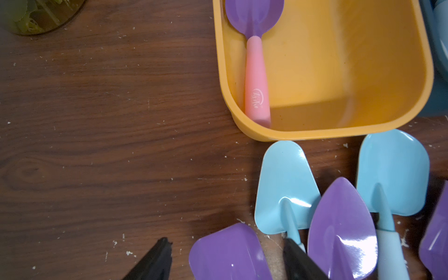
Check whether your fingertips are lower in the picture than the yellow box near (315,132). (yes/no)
Yes
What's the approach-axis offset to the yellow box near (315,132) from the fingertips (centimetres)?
~4.7 centimetres
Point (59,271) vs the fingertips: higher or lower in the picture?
Lower
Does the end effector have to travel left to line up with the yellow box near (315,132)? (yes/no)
No
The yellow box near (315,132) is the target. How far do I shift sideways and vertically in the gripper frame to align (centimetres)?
Right: 6.9 centimetres, up: 4.3 centimetres
